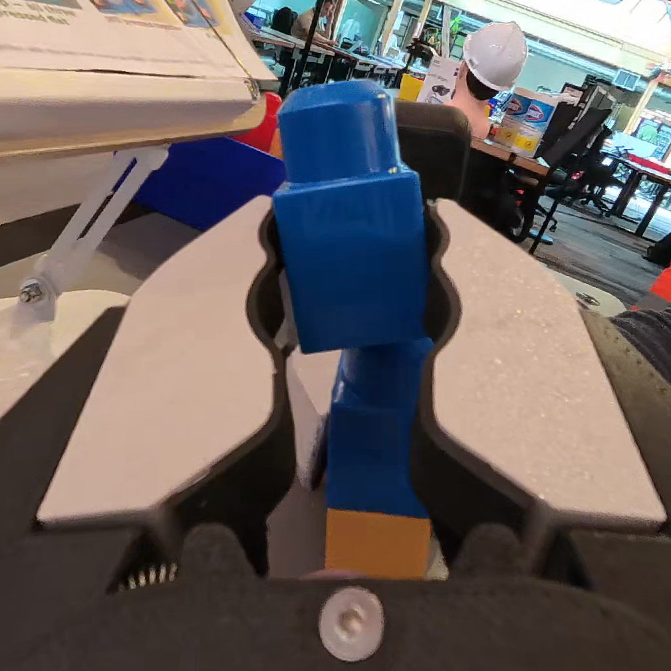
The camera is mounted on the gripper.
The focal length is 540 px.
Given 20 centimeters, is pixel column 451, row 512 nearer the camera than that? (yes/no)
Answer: yes
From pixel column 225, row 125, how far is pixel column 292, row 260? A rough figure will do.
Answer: 20 centimeters
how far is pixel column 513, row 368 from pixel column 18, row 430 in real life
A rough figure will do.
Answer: 7 centimeters
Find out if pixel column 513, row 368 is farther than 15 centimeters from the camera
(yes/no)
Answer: no
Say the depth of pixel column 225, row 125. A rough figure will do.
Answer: 28 centimeters
